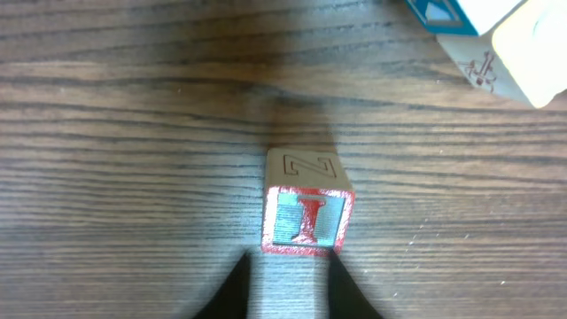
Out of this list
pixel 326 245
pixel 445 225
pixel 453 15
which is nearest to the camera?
pixel 453 15

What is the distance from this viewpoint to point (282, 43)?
0.10 m

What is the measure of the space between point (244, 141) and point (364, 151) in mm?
51

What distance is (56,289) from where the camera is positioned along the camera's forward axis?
0.15 metres

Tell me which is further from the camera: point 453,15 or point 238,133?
point 238,133

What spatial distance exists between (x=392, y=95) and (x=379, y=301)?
0.390ft

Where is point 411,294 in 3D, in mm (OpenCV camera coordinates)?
(72, 76, 162)

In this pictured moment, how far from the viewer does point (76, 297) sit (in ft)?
0.51

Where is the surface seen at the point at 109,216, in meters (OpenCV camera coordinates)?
(-0.081, 0.026, 0.132)

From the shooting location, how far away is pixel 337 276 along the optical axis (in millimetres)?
73

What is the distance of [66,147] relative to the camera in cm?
11.7

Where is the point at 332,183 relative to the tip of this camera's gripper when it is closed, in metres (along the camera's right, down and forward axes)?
(0.017, -0.026, 0.000)

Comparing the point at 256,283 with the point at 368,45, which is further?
the point at 256,283

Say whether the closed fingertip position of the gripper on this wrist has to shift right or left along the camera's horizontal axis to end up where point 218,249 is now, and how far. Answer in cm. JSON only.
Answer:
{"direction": "left", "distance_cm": 3.2}

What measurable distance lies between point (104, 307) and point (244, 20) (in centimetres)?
16.7

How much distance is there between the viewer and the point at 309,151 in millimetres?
121

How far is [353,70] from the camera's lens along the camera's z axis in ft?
0.35

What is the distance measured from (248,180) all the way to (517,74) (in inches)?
3.89

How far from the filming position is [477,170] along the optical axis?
0.13m

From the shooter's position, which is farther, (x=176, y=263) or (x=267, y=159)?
(x=176, y=263)

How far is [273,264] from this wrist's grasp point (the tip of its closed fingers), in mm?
57

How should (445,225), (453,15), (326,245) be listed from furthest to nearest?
(445,225) > (326,245) > (453,15)

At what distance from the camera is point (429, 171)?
5.00 inches

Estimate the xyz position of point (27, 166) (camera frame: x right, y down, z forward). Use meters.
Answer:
(-0.108, 0.002, 0.120)

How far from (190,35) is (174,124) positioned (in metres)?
0.03

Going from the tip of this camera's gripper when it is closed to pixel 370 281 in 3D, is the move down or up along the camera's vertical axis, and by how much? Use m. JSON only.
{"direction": "down", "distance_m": 0.032}

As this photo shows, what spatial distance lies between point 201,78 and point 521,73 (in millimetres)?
100
